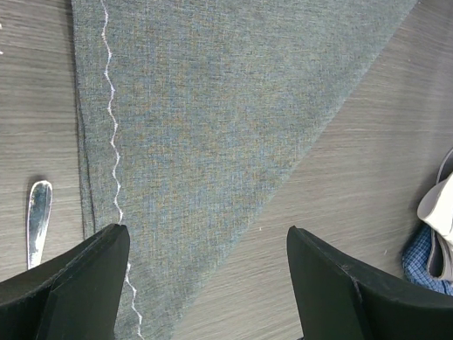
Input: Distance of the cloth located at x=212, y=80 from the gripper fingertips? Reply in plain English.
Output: From the end effector fingertips to the cloth located at x=212, y=80 it is 16.8 cm.
